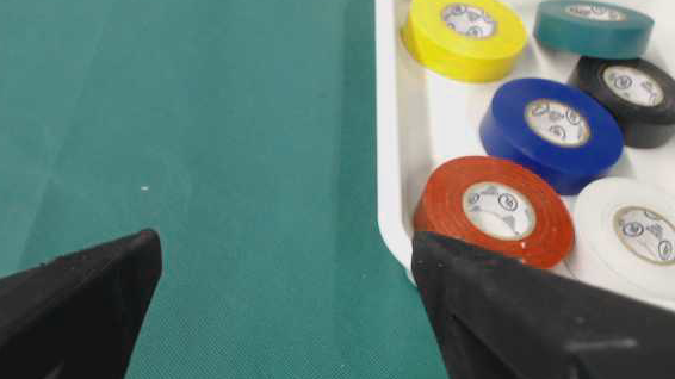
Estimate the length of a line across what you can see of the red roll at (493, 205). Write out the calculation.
True span: about 7.2 cm
Endpoints: (427, 184), (572, 230)
Apparent span = sqrt((572 - 427)^2 + (230 - 184)^2) = 152 px
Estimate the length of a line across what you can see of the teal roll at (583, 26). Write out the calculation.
True span: about 6.6 cm
Endpoints: (537, 17), (648, 39)
Apparent span = sqrt((648 - 537)^2 + (39 - 17)^2) = 113 px
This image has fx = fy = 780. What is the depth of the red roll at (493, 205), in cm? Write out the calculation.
Depth = focal length * true span / apparent span = 780 * 7.2 / 152 = 36.9 cm
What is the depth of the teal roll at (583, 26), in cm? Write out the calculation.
Depth = focal length * true span / apparent span = 780 * 6.6 / 113 = 45.6 cm
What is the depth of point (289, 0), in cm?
49.9
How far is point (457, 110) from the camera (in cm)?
44.8
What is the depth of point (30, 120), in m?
0.391
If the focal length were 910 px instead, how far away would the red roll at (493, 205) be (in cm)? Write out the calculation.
Depth = focal length * true span / apparent span = 910 * 7.2 / 152 = 43.1 cm
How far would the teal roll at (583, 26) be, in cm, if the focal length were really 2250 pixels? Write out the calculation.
Depth = focal length * true span / apparent span = 2250 * 6.6 / 113 = 131.4 cm
